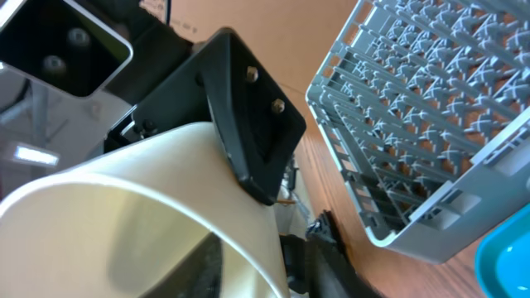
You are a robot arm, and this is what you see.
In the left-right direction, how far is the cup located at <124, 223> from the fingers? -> 2.3 in left
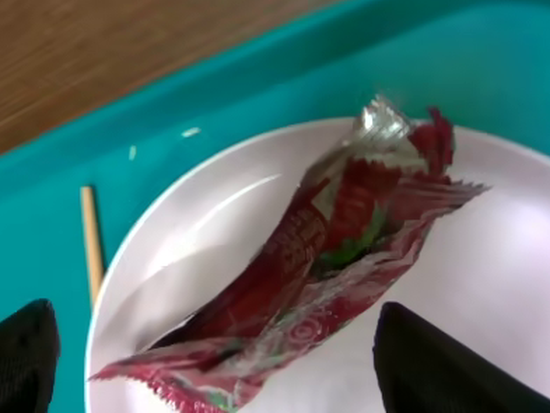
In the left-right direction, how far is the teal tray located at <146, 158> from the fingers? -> 1.0 in left
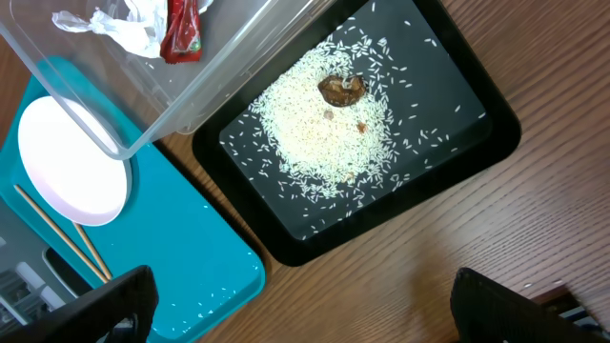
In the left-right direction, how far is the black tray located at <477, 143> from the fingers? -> 6.4 in right
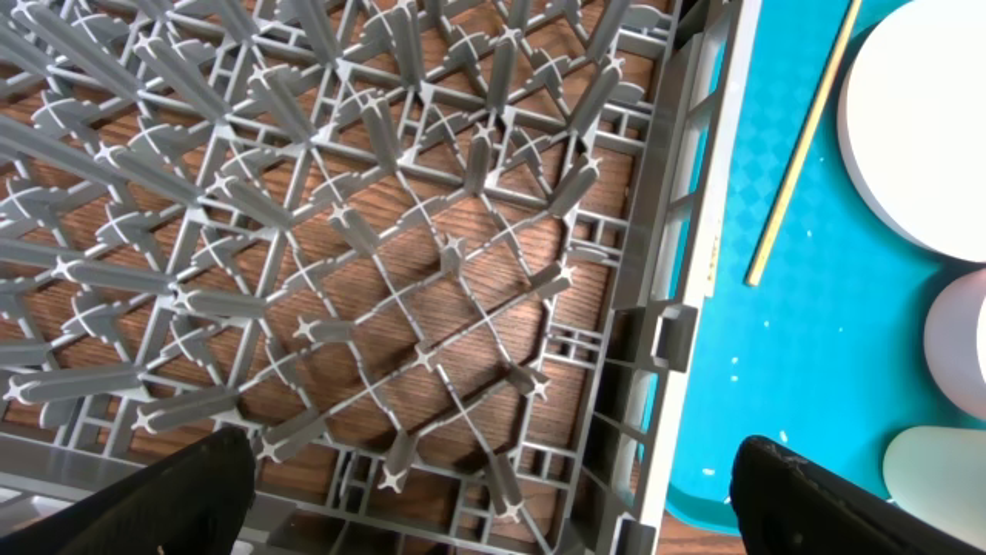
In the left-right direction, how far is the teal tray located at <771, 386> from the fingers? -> 7.0 in right
